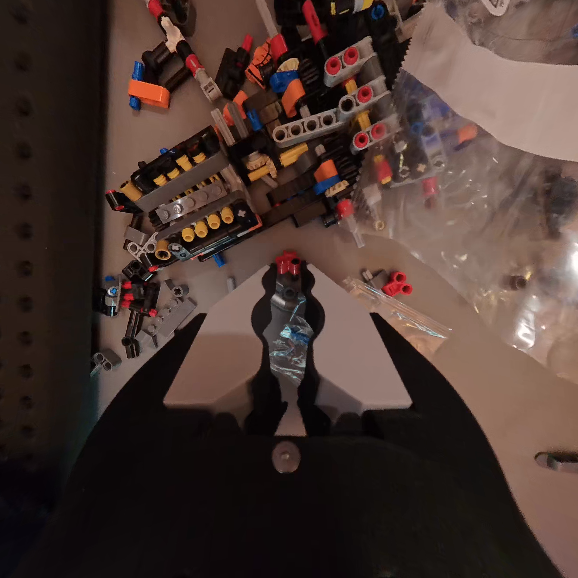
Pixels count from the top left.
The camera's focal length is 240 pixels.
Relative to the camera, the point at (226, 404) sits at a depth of 6.4 centimeters.
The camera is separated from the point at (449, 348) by 15.7 centimeters.
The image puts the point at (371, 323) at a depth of 8.9 centimeters.
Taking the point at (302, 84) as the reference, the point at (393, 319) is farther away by 3.9 centimeters.
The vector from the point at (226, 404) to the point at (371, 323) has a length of 5.6 centimeters.
